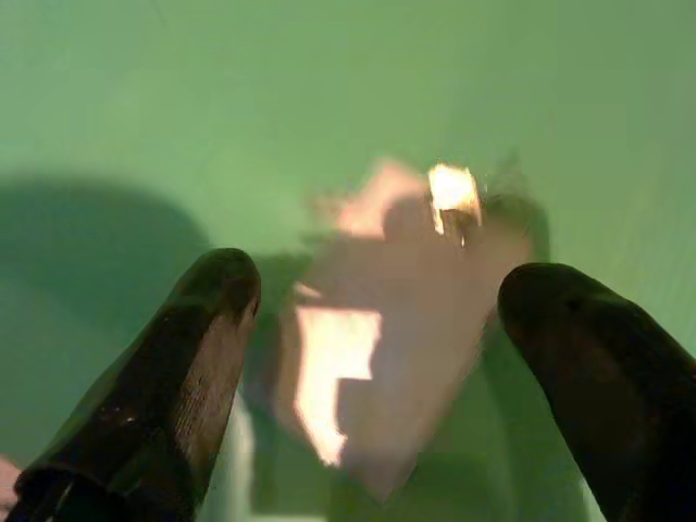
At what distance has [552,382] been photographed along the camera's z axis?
0.272 feet

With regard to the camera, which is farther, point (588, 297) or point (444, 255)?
point (444, 255)

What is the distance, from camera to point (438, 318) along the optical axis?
11.1 cm

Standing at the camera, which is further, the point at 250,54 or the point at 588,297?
the point at 250,54

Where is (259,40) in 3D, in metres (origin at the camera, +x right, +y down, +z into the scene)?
(-0.027, -0.066, 0.134)

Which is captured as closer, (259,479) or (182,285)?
(182,285)

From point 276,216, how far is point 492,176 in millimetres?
61

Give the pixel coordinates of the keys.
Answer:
(455, 191)

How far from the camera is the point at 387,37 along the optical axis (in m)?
0.131

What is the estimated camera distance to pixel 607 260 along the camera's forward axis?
11.6 cm

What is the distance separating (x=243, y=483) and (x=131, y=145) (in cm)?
10.0

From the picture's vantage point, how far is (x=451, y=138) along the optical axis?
0.413 feet

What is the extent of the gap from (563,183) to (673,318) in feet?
0.139

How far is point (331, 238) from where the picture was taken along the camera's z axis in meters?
0.123

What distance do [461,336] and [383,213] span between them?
0.039 m

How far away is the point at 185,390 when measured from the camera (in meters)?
0.063

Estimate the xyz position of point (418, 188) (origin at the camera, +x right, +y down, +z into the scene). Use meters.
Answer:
(0.020, -0.019, 0.123)

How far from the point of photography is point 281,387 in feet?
0.364
